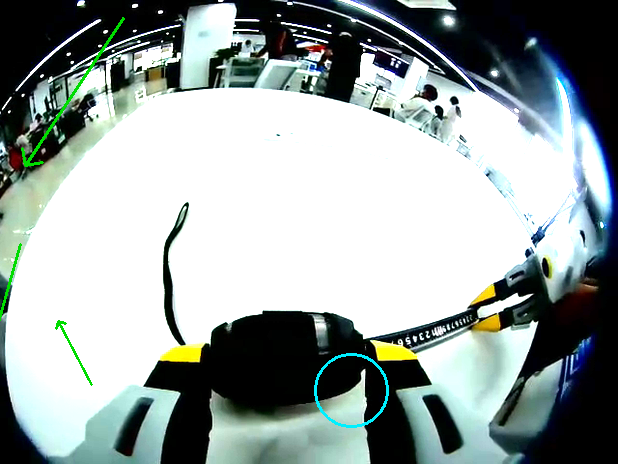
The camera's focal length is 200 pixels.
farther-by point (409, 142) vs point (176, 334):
48.3 cm.
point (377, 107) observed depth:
248.1 cm.
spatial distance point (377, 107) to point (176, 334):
350.8 cm.
